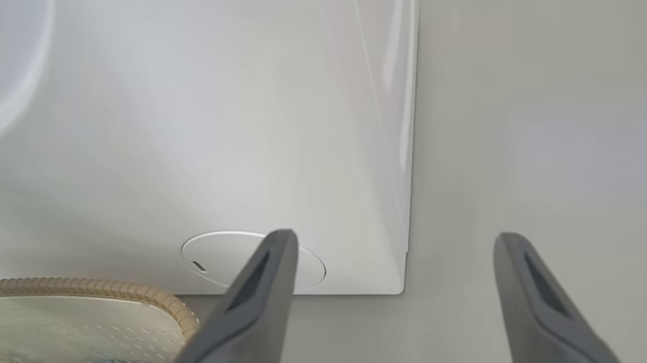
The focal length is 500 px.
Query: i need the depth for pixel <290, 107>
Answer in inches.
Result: 9.1 inches
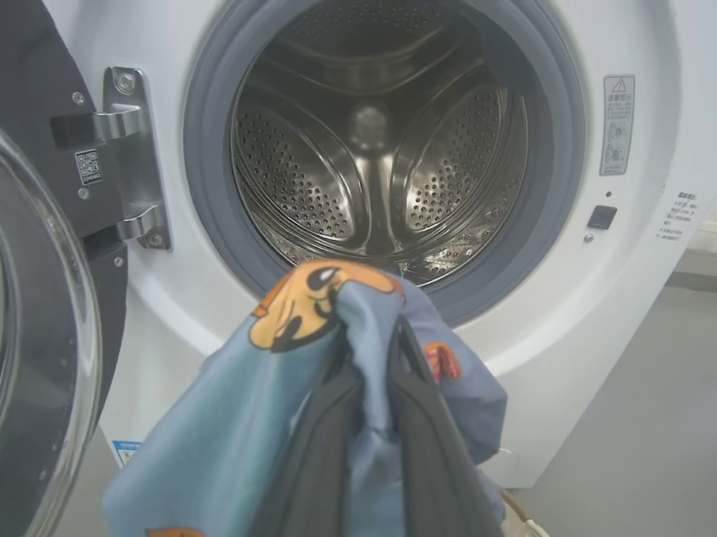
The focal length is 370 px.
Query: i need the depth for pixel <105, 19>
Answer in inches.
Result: 9.0 inches
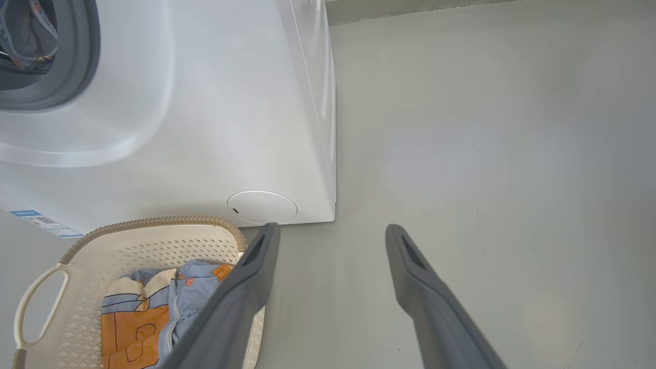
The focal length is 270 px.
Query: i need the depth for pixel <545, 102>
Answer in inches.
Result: 21.5 inches
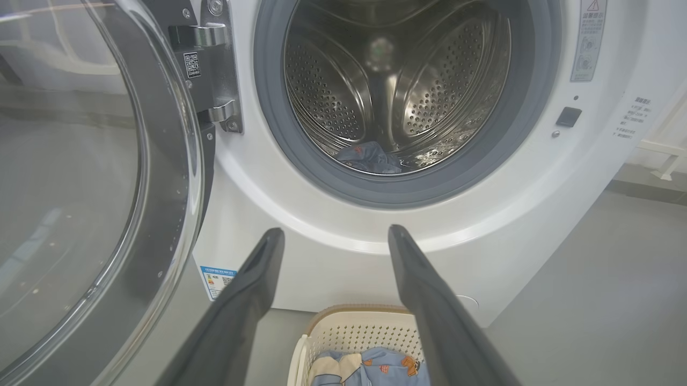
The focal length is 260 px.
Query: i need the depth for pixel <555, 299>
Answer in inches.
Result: 24.9 inches
